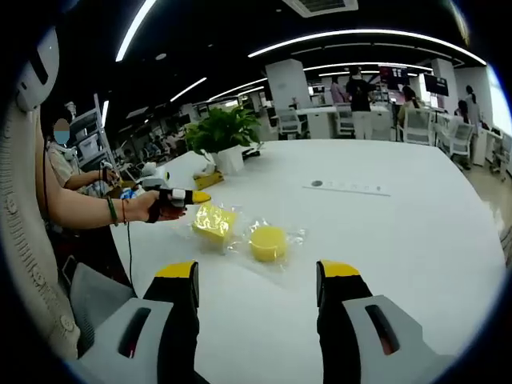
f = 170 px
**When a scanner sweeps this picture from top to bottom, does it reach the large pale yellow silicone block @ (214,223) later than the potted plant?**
yes

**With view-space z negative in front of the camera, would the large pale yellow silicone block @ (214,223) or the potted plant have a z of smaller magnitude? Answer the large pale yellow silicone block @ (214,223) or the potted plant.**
the large pale yellow silicone block

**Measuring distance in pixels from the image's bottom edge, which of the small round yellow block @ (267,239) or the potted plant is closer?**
the small round yellow block

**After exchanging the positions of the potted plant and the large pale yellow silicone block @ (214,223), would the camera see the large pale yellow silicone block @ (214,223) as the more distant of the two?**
yes

